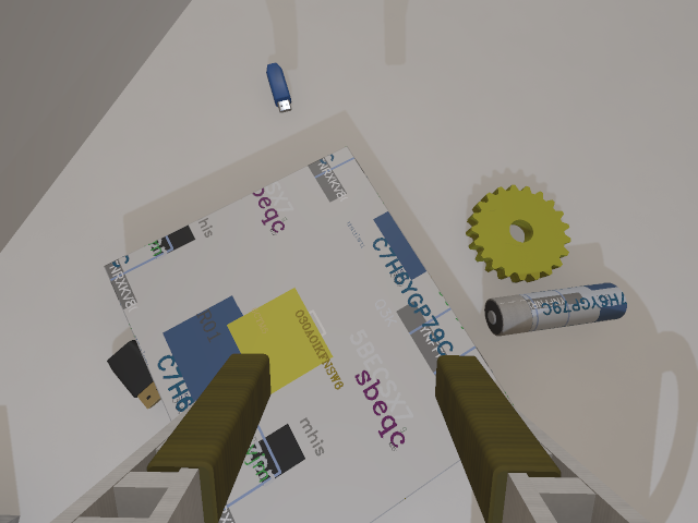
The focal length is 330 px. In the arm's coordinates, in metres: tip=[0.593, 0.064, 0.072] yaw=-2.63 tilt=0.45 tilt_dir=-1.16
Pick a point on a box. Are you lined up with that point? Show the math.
Box: at (321, 335)
Spot straight below the gripper: (344, 360)
Error right in the picture ≈ -0.012 m
Error up in the picture ≈ 0.013 m
Picture right, in the arm's axes = (cos(yaw), sin(yaw)) = (cos(-2.63), sin(-2.63)) = (-0.872, -0.490)
Picture up, in the arm's axes = (-sin(yaw), cos(yaw)) = (0.490, -0.872)
Move = error right × picture right + error up × picture up = -0.012 × (-0.872, -0.490) + 0.013 × (0.490, -0.872) = (0.017, -0.005) m
New position = tip + move = (0.593, 0.064) + (0.017, -0.005) = (0.610, 0.059) m
Length of the move = √(0.017² + (-0.005)²) = 0.018 m
Lined up (within 0.02 m)? 0.018 < 0.02, so yes
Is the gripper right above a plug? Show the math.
Plug: at (134, 374)
Spot straight below the gripper: (344, 360)
Error right in the picture ≈ -0.109 m
Error up in the picture ≈ -0.009 m
Picture right, in the arm's axes = (cos(yaw), sin(yaw)) = (cos(-2.63), sin(-2.63)) = (-0.872, -0.490)
Picture up, in the arm's axes = (-sin(yaw), cos(yaw)) = (0.490, -0.872)
Move = error right × picture right + error up × picture up = -0.109 × (-0.872, -0.490) + (-0.009) × (0.490, -0.872) = (0.091, 0.061) m
New position = tip + move = (0.593, 0.064) + (0.091, 0.061) = (0.684, 0.125) m
Length of the move = √(0.091² + 0.061²) = 0.110 m
Lined up (within 0.02 m)? 0.110 ≥ 0.02, so no
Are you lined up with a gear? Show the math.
Gear: at (533, 227)
Spot straight below the gripper: (344, 360)
Error right in the picture ≈ 0.113 m
Error up in the picture ≈ 0.078 m
Picture right, in the arm's axes = (cos(yaw), sin(yaw)) = (cos(-2.63), sin(-2.63)) = (-0.872, -0.490)
Picture up, in the arm's axes = (-sin(yaw), cos(yaw)) = (0.490, -0.872)
Move = error right × picture right + error up × picture up = 0.113 × (-0.872, -0.490) + 0.078 × (0.490, -0.872) = (-0.060, -0.123) m
New position = tip + move = (0.593, 0.064) + (-0.060, -0.123) = (0.533, -0.059) m
Length of the move = √((-0.060)² + (-0.123)²) = 0.137 m
Lined up (within 0.02 m)? 0.137 ≥ 0.02, so no
